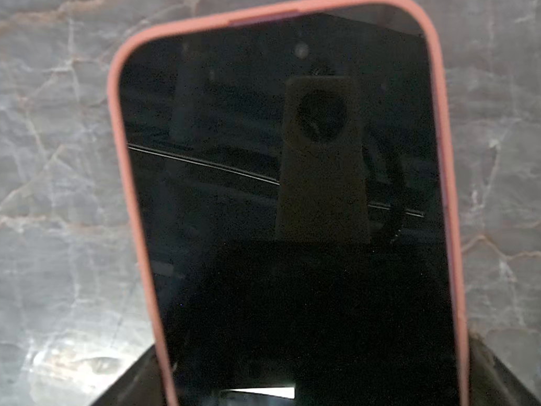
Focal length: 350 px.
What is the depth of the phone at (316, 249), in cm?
8.4
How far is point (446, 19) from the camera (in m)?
0.088
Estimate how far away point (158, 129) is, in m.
0.082
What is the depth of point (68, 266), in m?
0.095
